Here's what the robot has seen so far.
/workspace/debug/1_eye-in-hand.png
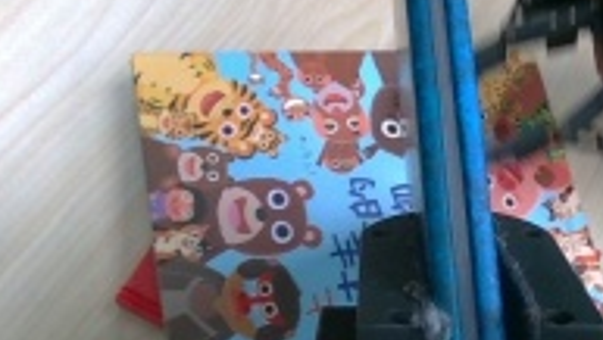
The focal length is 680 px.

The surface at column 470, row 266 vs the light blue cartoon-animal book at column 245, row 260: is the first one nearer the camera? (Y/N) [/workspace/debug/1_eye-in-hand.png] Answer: Y
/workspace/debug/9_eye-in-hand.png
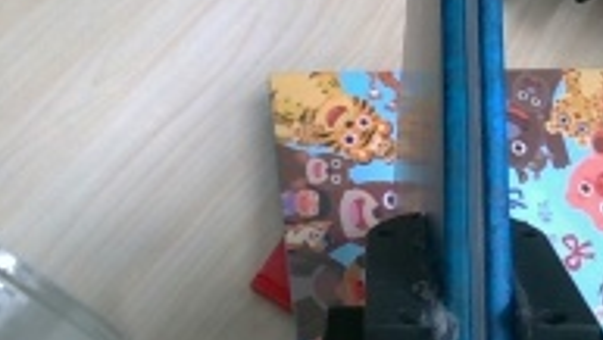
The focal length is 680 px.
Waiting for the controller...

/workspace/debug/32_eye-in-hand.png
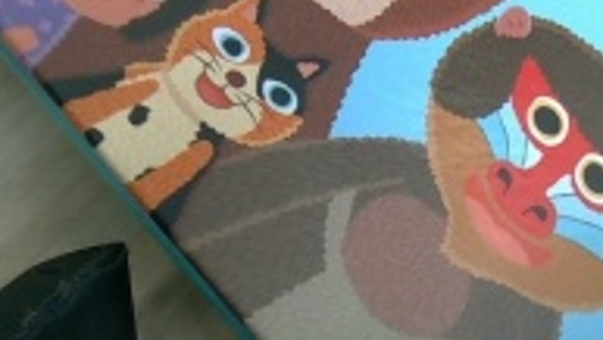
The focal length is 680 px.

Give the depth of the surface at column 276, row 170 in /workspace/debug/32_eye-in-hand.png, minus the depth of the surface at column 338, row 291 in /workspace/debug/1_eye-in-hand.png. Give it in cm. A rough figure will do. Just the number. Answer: -27
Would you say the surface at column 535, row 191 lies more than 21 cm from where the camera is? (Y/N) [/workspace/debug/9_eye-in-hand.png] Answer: Y
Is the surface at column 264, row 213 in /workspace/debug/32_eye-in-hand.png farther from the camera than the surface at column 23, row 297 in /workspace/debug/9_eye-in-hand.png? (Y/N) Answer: N
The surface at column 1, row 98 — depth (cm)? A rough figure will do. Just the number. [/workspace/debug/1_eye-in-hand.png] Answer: 39
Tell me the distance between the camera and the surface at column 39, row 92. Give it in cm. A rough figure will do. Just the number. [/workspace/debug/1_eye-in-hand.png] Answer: 39
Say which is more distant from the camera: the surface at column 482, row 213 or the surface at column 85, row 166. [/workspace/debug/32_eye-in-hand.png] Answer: surface at column 85, row 166
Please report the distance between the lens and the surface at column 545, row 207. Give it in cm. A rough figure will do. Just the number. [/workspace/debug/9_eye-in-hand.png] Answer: 41
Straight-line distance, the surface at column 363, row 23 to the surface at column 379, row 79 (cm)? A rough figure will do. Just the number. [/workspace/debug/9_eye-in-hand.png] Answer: 7
